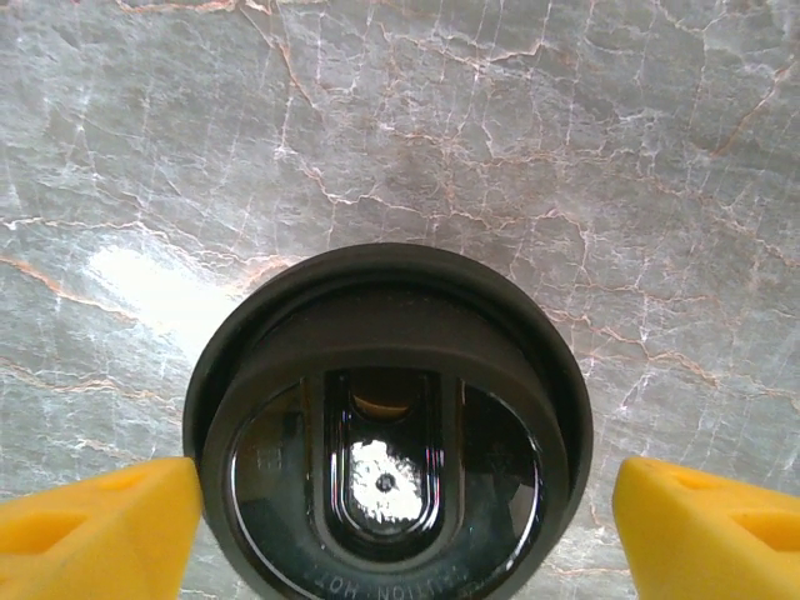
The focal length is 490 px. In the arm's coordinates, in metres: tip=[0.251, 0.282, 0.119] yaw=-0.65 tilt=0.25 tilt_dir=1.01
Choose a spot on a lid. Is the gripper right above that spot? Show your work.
Lid: at (388, 413)
Where the gripper would land: (407, 466)
Offset right in the image ≈ -0.004 m
Offset up in the image ≈ 0.011 m
Image right, in the arm's axes = (cos(yaw), sin(yaw)) = (cos(-0.65), sin(-0.65)) = (0.796, -0.605)
Image up, in the arm's axes = (-sin(yaw), cos(yaw)) = (0.605, 0.796)
Move = offset right × image right + offset up × image up = -0.004 × (0.796, -0.605) + 0.011 × (0.605, 0.796) = (0.003, 0.011) m
New position = tip + move = (0.251, 0.282) + (0.003, 0.011) = (0.254, 0.293) m
Distance to move = √(0.003² + 0.011²) = 0.011 m
Lined up (within 0.02 m)? 0.011 < 0.02, so yes
